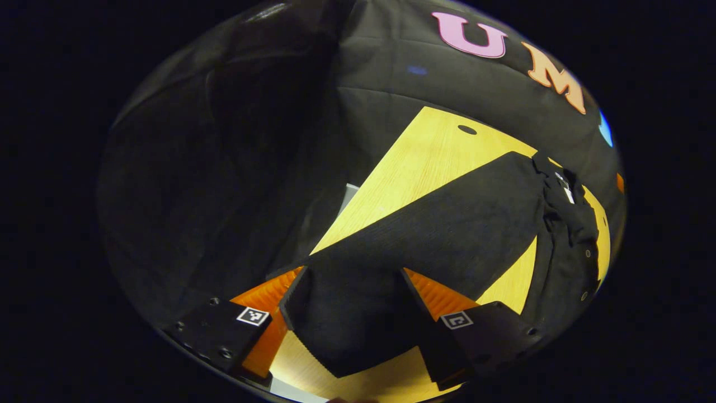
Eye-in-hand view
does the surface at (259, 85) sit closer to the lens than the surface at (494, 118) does Yep
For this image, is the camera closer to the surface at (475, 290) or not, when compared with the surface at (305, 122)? Yep
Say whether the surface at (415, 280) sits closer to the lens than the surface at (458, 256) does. Yep
